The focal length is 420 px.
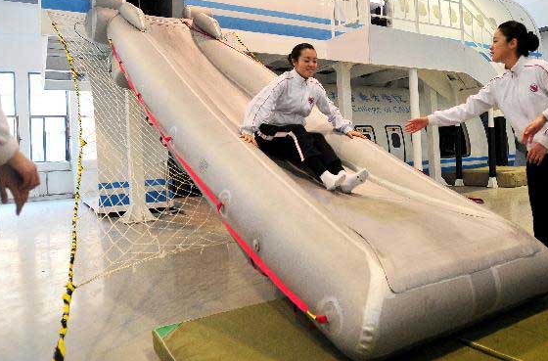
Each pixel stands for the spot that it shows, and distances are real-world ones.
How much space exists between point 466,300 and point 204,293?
1.64 metres

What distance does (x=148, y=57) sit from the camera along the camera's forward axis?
10.0ft

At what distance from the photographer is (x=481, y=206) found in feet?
6.94

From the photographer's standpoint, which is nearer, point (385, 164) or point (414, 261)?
point (414, 261)

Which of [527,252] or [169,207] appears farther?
[169,207]

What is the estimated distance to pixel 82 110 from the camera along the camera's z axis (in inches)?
61.1

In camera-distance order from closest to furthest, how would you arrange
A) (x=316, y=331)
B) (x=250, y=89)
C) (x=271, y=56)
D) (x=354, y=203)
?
(x=316, y=331) → (x=354, y=203) → (x=250, y=89) → (x=271, y=56)

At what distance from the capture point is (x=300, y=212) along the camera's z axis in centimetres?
181

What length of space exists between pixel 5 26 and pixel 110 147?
4942 mm

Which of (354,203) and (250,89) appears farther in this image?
(250,89)

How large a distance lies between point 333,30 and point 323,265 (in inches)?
207

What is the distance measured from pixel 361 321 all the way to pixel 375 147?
1561mm

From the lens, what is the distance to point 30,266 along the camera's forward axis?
2.82 m

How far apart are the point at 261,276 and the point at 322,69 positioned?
4.31 meters

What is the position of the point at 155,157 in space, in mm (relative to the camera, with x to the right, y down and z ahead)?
(-1565, -327, 5762)

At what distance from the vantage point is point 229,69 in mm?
3752

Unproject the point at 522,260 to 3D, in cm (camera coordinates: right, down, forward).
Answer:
(103, 33, 171)

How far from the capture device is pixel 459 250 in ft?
5.38

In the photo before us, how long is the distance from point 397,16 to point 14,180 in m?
8.45

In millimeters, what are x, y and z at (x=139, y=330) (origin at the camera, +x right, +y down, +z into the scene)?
(-659, 735, 2214)

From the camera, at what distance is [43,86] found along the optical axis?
84 centimetres

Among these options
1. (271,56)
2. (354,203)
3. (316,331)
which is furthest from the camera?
(271,56)

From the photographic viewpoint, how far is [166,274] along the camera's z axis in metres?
3.14
